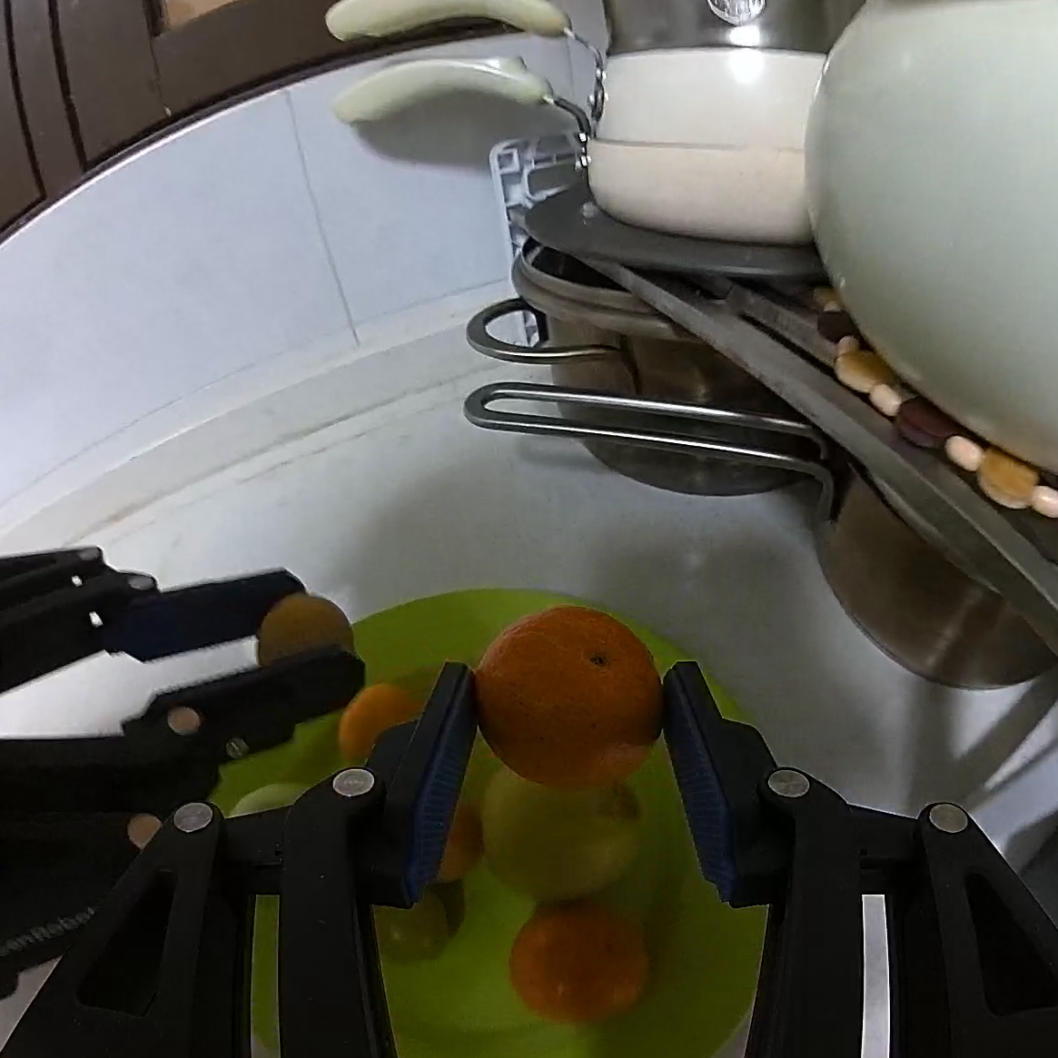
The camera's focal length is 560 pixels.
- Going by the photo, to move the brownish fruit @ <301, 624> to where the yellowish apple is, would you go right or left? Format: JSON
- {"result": "right"}
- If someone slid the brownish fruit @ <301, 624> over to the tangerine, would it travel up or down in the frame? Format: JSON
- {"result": "down"}
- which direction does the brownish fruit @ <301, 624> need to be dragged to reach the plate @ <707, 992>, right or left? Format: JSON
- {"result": "right"}
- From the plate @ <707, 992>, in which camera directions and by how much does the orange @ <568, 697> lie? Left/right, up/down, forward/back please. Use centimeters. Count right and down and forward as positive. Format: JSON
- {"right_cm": -4.2, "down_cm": -10.7, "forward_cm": -1.7}
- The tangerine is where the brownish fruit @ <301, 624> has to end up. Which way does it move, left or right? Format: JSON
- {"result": "right"}
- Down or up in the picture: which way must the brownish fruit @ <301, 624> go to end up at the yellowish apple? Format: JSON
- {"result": "down"}
